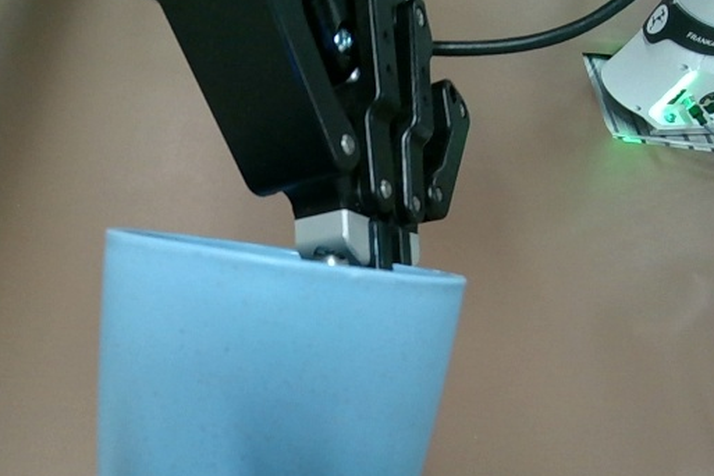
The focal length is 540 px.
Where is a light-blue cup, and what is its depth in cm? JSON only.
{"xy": [270, 380], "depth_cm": 8.9}
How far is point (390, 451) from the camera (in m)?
0.101
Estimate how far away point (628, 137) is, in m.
0.789
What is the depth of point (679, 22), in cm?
70.2
